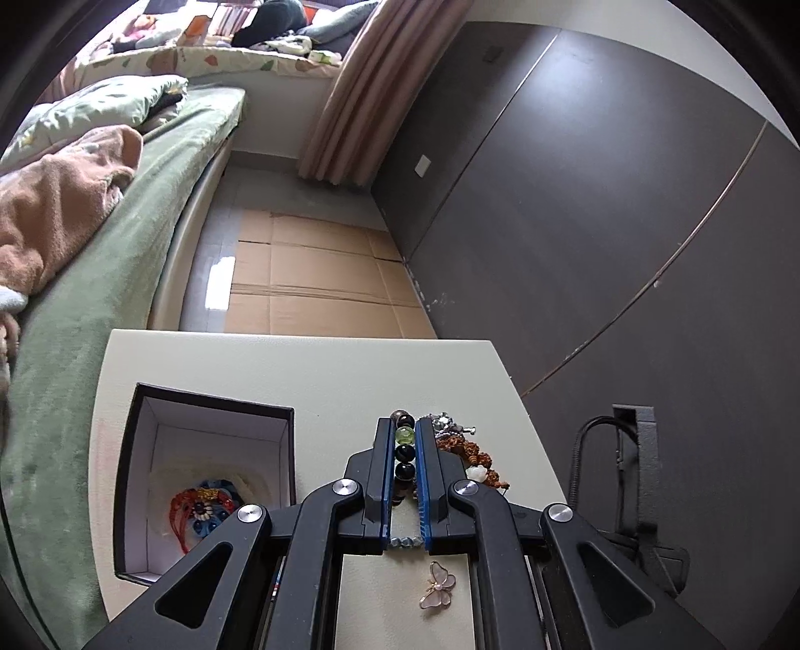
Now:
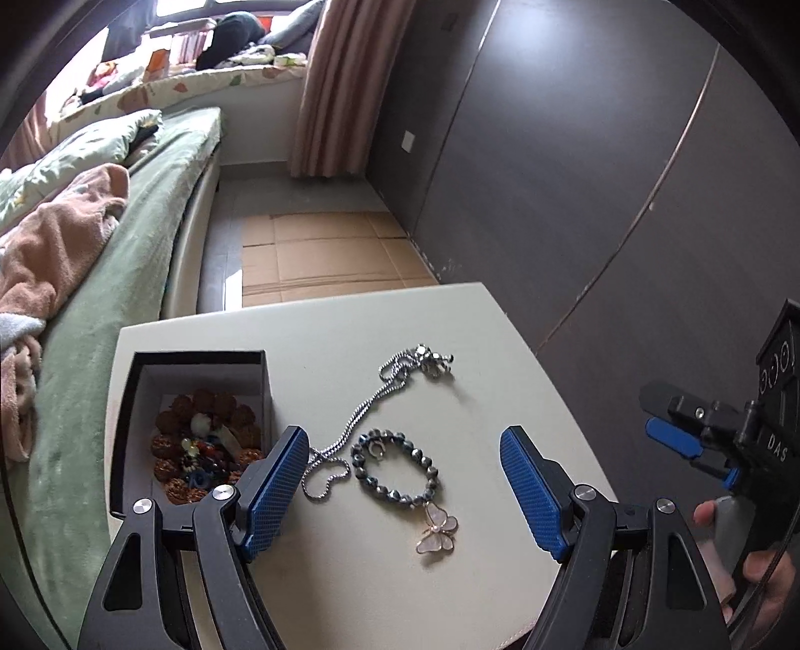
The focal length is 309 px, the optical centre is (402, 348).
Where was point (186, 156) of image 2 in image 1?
[204, 136]
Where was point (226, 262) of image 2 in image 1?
[218, 253]
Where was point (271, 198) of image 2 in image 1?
[274, 195]
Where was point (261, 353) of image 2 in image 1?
[289, 411]
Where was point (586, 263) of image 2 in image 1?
[581, 326]
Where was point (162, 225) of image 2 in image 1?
[167, 209]
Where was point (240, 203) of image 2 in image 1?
[243, 194]
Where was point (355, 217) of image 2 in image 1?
[355, 232]
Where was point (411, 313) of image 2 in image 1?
[425, 367]
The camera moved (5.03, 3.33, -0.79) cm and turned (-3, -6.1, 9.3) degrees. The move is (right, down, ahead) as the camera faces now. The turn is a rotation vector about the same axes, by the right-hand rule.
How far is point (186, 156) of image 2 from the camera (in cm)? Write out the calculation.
Match in image 1: (204, 136)
Lens distortion: too large to triangulate
Depth ≈ 50.9 cm
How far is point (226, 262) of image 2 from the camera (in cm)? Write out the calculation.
Match in image 1: (218, 253)
Lens distortion: too large to triangulate
Depth ≈ 91.1 cm
